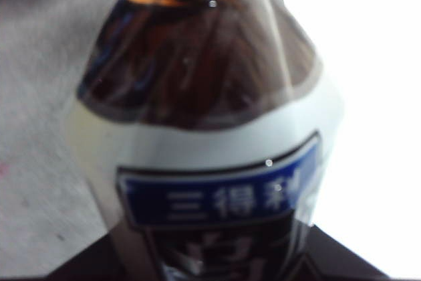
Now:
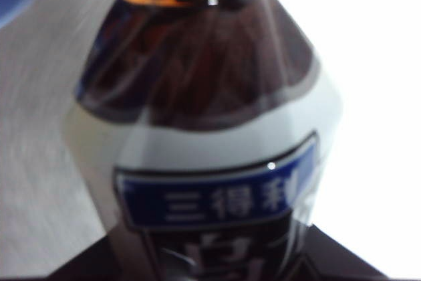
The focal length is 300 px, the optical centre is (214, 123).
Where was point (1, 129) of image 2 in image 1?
[55, 122]
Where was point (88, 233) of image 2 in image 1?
hidden
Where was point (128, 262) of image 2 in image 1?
on the gripper
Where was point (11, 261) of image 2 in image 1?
hidden
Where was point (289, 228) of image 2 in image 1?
on the gripper
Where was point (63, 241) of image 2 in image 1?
hidden
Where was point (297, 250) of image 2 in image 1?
on the gripper
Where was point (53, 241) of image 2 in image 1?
hidden
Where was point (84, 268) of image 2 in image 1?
on the gripper
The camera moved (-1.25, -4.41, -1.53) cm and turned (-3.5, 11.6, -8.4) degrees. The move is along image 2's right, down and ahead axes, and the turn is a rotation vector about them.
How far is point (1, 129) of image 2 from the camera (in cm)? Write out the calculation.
Match in image 1: (55, 122)
Lens distortion: small
With the camera's turn undone = (55, 122) rotated by (3.5, -11.6, 8.4) degrees = (-31, 71)
Shift in y = 71 − 129 = -58 px
Pixels from centre = 71 − 123 = -52 px
Depth = (focal length × move down − pixels from centre × move ahead) / shift = (300 × (-4.41) − (-52) × (-1.53)) / (-58) = (-1323 − 79.56) / (-58) = -1402.56 / (-58) = 24.2 cm
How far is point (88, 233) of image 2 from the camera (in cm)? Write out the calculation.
Match in image 1: hidden, so can't triangulate
Depth ≈ 38.4 cm
